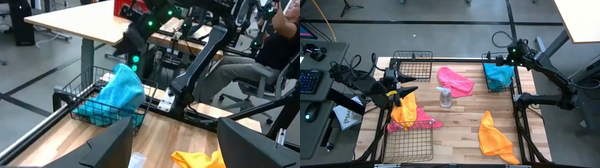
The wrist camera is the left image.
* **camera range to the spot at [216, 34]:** 0.72m
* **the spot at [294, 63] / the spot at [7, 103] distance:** 2.83m
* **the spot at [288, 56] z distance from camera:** 1.97m
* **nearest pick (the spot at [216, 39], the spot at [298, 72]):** The spot at [216, 39]
